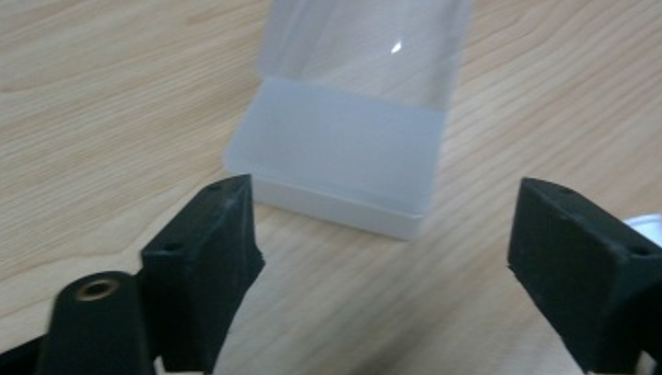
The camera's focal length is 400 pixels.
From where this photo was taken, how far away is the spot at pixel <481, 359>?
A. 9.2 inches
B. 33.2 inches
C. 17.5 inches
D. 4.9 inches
D
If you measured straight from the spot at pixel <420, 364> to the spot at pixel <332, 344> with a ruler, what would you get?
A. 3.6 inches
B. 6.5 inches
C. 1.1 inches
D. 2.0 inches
C
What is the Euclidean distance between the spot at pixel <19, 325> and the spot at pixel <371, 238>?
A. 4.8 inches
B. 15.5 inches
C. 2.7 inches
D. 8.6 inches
A
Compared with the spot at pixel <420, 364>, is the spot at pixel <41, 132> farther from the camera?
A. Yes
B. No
A
